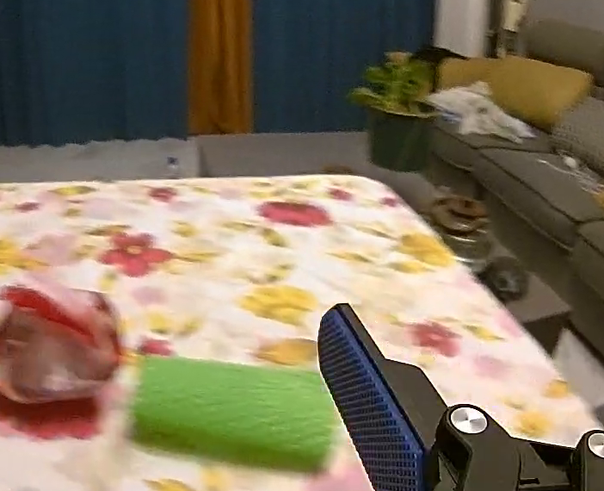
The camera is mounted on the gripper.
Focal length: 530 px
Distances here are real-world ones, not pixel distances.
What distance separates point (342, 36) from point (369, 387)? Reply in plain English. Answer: That's roughly 10.7 feet.
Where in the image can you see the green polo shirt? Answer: I don't see any green polo shirt in this image.
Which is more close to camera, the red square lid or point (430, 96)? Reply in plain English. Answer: The camera can't see the red square lid from here.
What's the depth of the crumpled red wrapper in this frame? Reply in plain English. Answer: Depth: 0.9 feet.
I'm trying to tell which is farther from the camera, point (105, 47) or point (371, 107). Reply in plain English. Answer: Looks like point (105, 47).
